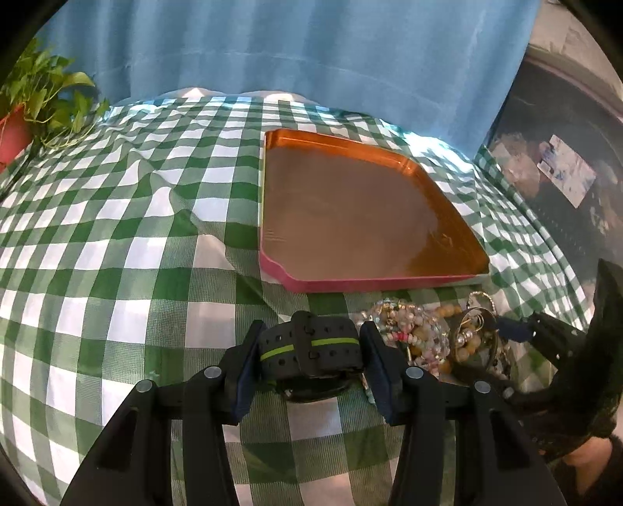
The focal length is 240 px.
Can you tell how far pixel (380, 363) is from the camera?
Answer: Approximately 8.1 cm.
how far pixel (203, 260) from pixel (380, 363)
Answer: Roughly 13.8 cm.
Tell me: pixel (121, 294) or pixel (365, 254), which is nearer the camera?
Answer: That would be pixel (121, 294).
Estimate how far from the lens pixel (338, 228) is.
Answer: Its depth is about 22.3 cm.
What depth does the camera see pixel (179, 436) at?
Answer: Looks like 9.1 cm.
